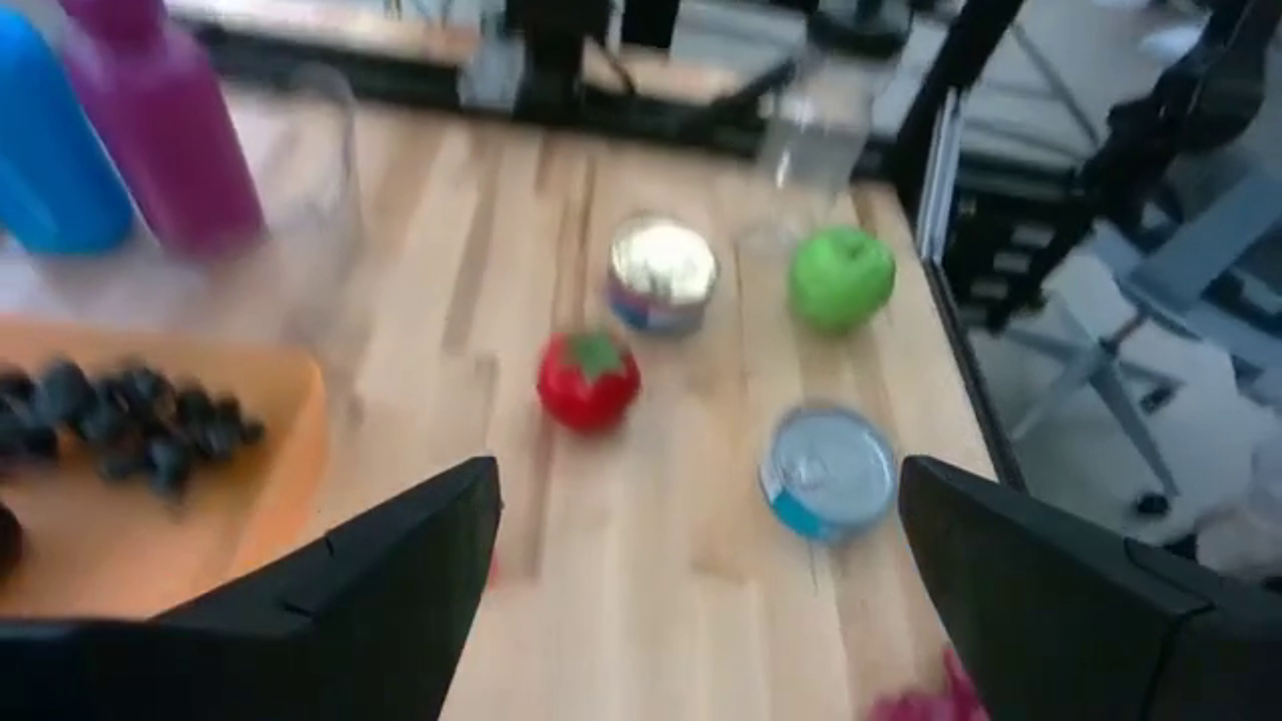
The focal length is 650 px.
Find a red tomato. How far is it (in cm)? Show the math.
Position in the image: (589, 377)
Edges: (544, 351), (625, 405)
Apparent size = sqrt((625 - 544)^2 + (405 - 351)^2) = 97 px
True size: about 6.0 cm
Distance from the camera = focal length * true size / apparent size = 650 * 6.0 / 97 = 40.2 cm
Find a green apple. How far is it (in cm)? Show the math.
Position in the image: (844, 261)
Edges: (842, 227), (842, 331)
Apparent size = 331 - 227 = 104 px
True size: about 7.9 cm
Distance from the camera = focal length * true size / apparent size = 650 * 7.9 / 104 = 49.4 cm
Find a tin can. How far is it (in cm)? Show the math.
Position in the image: (662, 281)
Edges: (610, 268), (713, 283)
Apparent size = sqrt((713 - 610)^2 + (283 - 268)^2) = 104 px
True size: about 7.6 cm
Distance from the camera = focal length * true size / apparent size = 650 * 7.6 / 104 = 47.5 cm
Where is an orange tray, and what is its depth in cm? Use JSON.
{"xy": [127, 553], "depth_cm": 33.5}
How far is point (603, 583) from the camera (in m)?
0.371
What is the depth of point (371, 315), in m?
0.458
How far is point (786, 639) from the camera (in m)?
0.369
